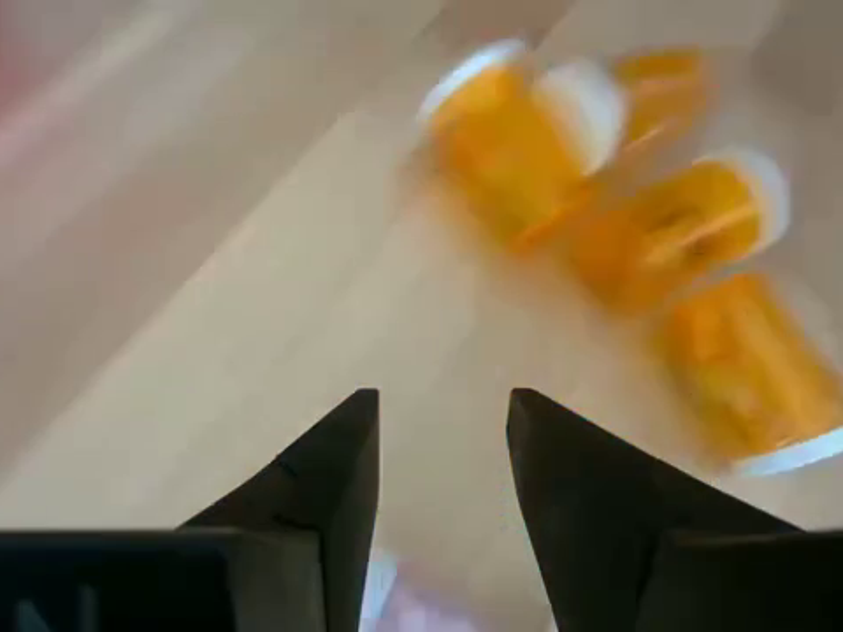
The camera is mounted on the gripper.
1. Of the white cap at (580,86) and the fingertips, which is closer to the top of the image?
The white cap at (580,86).
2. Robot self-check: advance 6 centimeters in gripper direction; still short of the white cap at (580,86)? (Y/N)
Y.
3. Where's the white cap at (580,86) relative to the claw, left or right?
Right.
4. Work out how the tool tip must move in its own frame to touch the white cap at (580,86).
Right 5.7 centimeters, up 6.6 centimeters and forward 12.0 centimeters.
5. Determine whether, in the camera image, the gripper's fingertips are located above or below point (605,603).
Above.
